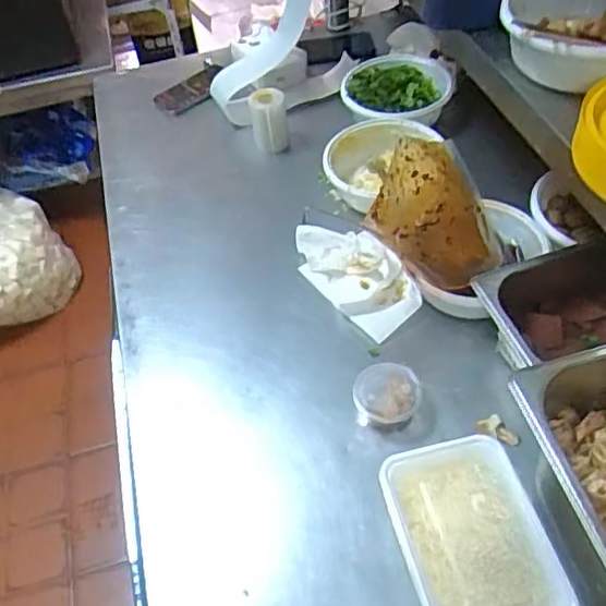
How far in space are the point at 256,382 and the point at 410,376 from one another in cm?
17.7

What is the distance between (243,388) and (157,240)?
304 mm

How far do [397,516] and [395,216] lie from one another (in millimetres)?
348

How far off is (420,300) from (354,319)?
8.5cm

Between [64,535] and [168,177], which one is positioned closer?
[168,177]

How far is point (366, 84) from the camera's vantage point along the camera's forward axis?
1.004m

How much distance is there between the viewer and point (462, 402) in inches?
27.91

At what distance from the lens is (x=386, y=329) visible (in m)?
0.759

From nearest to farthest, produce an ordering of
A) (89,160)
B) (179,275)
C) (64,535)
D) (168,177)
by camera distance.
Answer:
(179,275) → (168,177) → (64,535) → (89,160)

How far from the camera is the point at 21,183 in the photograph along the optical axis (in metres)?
2.157

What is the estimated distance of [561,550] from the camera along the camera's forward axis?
55.9 cm

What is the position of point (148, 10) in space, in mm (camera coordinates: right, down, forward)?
(-629, -1194, 2648)

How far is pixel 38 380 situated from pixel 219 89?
1.188 m

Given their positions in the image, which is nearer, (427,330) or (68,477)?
(427,330)

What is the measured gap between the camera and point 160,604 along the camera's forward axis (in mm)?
589

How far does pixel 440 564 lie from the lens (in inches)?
20.38

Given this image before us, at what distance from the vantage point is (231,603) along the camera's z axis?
1.898 feet

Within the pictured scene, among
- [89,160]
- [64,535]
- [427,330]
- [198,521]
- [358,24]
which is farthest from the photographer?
[89,160]

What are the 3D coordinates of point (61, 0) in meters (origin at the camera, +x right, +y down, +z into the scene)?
(-0.838, -1.050, 2.253)

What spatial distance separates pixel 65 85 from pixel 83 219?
621 millimetres

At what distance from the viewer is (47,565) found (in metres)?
1.443

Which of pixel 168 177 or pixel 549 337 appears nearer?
pixel 549 337

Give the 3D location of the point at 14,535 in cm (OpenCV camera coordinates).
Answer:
(-66.3, 53.5, 149.4)
